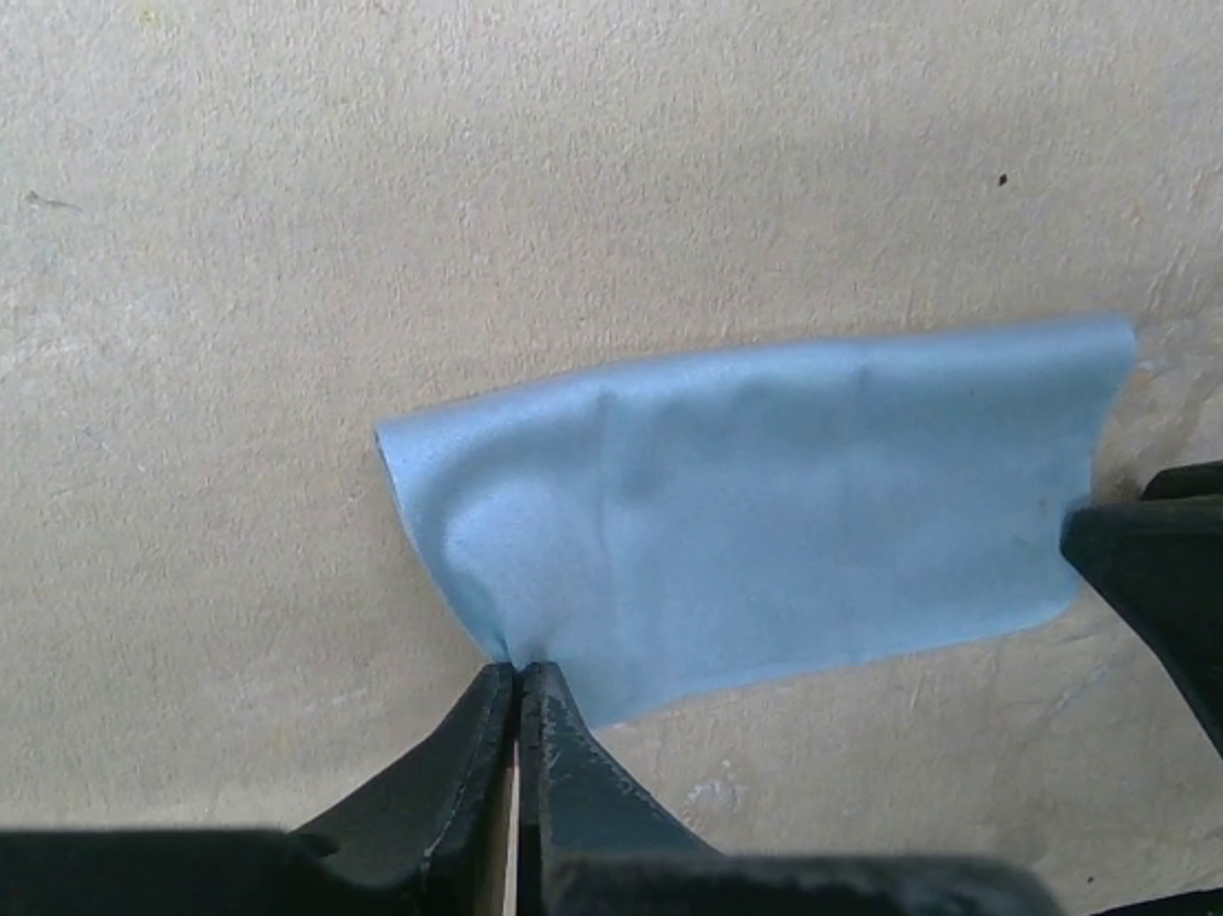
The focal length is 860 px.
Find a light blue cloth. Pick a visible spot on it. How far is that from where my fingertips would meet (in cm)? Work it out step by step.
Where the fingertips would meet: at (519, 682), depth ≈ 14.8 cm
Light blue cloth: at (672, 528), depth ≈ 16.2 cm
Forward = object depth − fingertip depth = 16.2 − 14.8 = 1.4 cm
Right of the fingertips ≈ 2.8 cm
Down from the fingertips ≈ -2.6 cm
Distance = √(forward² + right² + down²) = √(1.4² + 2.8² + (-2.6)²) = 4.1 cm
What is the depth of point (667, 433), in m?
0.155
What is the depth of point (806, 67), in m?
0.146
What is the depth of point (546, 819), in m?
0.080
